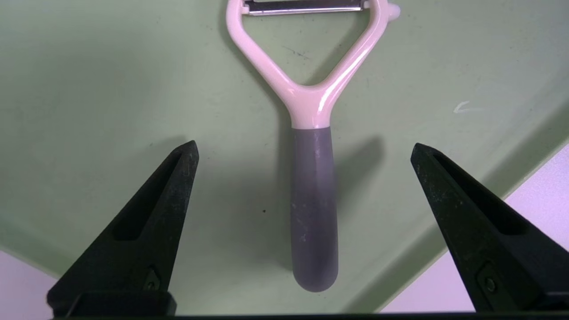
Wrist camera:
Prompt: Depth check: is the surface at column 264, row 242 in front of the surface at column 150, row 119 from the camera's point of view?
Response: Nope

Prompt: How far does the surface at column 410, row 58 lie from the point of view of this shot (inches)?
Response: 5.2 inches

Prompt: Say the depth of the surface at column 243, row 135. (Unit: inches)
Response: 5.4 inches

